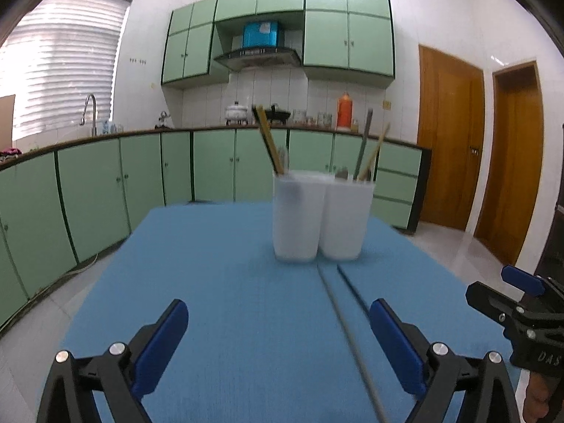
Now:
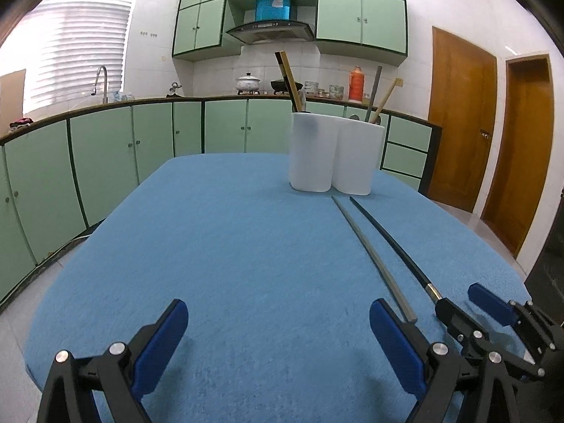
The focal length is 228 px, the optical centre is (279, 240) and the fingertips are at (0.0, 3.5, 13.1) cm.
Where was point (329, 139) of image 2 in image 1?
[315, 204]
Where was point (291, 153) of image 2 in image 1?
[275, 220]
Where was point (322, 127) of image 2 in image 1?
[306, 193]
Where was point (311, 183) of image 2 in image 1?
[296, 251]
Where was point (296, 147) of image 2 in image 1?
[280, 215]
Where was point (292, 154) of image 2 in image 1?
[276, 221]
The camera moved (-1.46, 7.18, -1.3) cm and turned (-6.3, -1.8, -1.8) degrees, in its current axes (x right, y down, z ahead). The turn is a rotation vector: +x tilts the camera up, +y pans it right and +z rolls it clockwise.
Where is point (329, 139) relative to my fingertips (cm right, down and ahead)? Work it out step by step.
Match in image 1: (315, 204)
Lens distortion: too large to triangulate
Estimated depth ≈ 31.1 cm
Right of the camera ≈ 7.5 cm
Down from the camera ≈ -15.1 cm
Offset = (right, down, depth) − fingertips = (7.5, -15.1, 31.1) − (0.0, 3.5, 13.1) = (7.5, -18.6, 18.0) cm
Is that point where the fingertips would close? no
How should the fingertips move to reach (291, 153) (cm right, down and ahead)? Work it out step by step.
Match in image 1: (275, 220)
Lens distortion: too large to triangulate
Estimated depth ≈ 33.6 cm
Right of the camera ≈ 1.9 cm
Down from the camera ≈ -13.6 cm
Offset = (right, down, depth) − fingertips = (1.9, -13.6, 33.6) − (0.0, 3.5, 13.1) = (1.9, -17.1, 20.5) cm
Is that point where the fingertips would close? no
